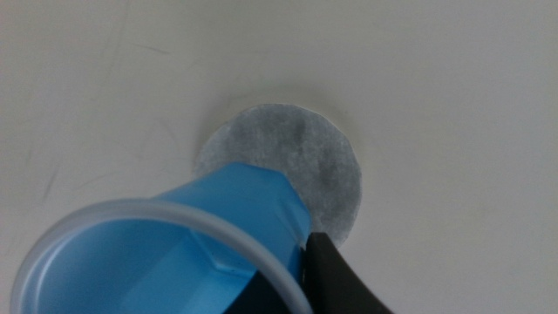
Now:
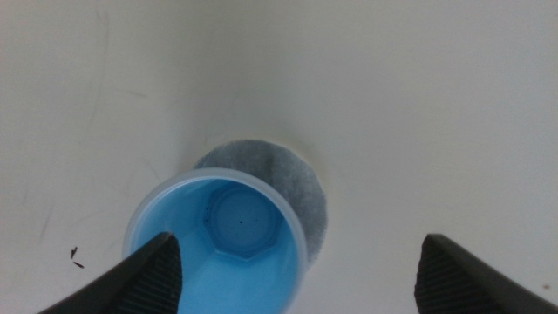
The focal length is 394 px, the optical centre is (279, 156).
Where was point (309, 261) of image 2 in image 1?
[338, 239]
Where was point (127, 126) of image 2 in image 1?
[142, 82]
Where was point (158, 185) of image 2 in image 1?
[175, 149]
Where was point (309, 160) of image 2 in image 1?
[345, 129]
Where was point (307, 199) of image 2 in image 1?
[340, 172]
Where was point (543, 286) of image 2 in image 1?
out of view
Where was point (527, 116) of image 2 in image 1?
out of view
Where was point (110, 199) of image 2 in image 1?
[122, 162]
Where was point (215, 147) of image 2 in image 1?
[240, 110]
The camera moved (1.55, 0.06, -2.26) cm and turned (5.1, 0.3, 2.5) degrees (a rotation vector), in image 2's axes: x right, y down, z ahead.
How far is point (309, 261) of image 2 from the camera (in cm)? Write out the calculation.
Match in image 1: (338, 239)
Lens distortion: small
Corrected for the turn = (338, 239) rotated by (-5.1, -0.3, -2.5) degrees = (342, 274)
Parallax in x = 342 - 309 = 33 px
Pixels from centre = 342 - 279 = 63 px
Depth = (focal length * move right - pixels from centre * move ahead) / parallax = (394 * 1.55 - 63 * (-2.26)) / 33 = (610.7 - (-142.38)) / 33 = 753.08 / 33 = 22.8 cm
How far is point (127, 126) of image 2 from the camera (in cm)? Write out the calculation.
Match in image 1: (142, 82)
Lens distortion: small
Corrected for the turn = (142, 82) rotated by (-5.1, -0.3, -2.5) degrees = (139, 124)
Parallax in x = 139 - 127 = 12 px
Pixels from centre = 139 - 279 = -140 px
Depth = (focal length * move right - pixels from centre * move ahead) / parallax = (394 * 1.55 - (-140) * (-2.26)) / 12 = (610.7 - 316.4) / 12 = 294.3 / 12 = 24.5 cm
